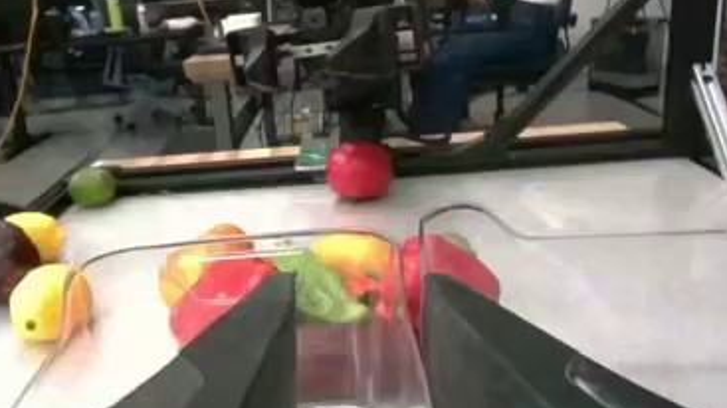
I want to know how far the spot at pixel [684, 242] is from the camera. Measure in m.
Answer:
0.561 m
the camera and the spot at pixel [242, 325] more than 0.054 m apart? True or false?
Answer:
True
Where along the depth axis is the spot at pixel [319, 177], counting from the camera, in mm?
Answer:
768 mm
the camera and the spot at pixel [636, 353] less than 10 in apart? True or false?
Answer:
False
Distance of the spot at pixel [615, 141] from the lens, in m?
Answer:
0.806 m
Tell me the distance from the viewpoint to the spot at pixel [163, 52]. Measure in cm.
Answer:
468.8 cm
